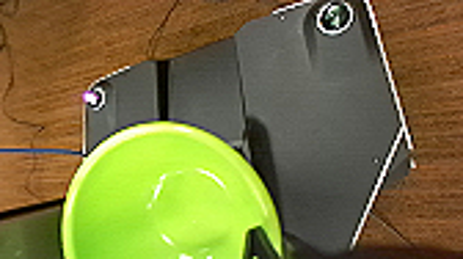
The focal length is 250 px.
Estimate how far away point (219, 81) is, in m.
0.519
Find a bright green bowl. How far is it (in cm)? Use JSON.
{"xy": [166, 197], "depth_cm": 16.9}
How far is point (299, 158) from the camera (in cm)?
39.0
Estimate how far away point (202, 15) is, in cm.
75.7
